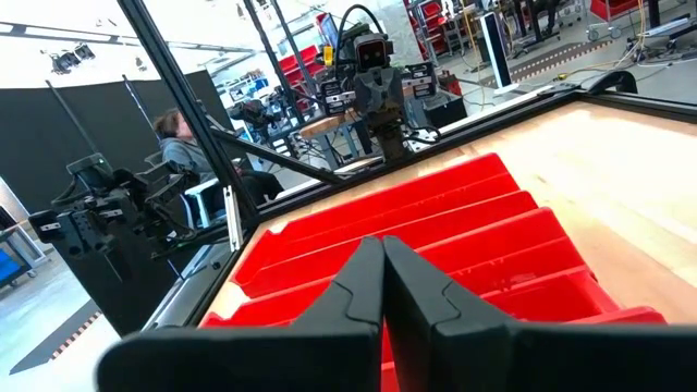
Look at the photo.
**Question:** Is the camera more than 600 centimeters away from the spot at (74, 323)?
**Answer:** No.

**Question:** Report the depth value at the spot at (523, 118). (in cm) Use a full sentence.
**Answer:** In camera coordinates, the spot at (523, 118) has a depth of 68.0 centimeters.

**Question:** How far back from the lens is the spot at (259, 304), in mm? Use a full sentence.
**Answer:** The camera sees the spot at (259, 304) at a depth of 288 millimeters.

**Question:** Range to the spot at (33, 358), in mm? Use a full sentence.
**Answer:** The range from the camera to the spot at (33, 358) is 2546 millimeters.

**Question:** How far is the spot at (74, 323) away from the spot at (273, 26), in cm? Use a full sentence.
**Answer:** From the spot at (74, 323) to the spot at (273, 26) it is 299.4 centimeters.

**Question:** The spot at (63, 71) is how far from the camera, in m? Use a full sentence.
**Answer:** Relative to the camera, the spot at (63, 71) sits at a depth of 3.435 meters.

